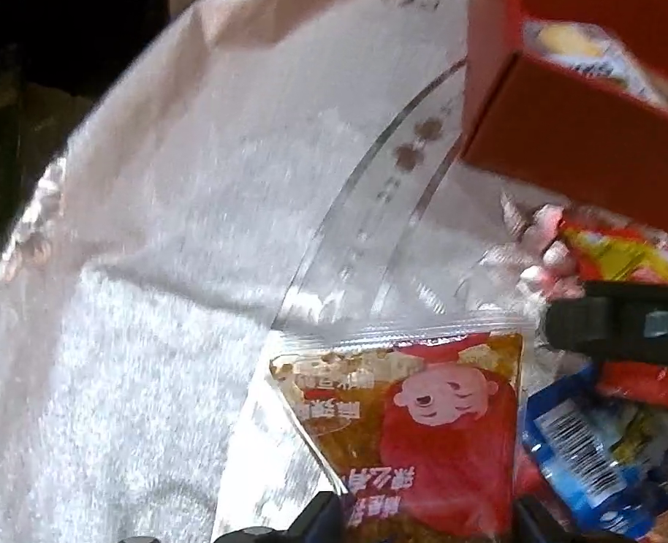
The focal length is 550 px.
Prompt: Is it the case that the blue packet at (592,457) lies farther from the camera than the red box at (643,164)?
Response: No

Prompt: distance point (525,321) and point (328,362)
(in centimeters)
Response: 9.1 centimeters

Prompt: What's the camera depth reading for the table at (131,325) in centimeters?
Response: 18.8 centimeters

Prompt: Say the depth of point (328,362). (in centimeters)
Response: 16.2 centimeters

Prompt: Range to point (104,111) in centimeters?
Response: 20.9 centimeters

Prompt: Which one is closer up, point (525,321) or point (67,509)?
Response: Point (67,509)

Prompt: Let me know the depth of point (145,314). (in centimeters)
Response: 19.0 centimeters

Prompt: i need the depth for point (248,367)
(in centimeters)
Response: 18.7 centimeters

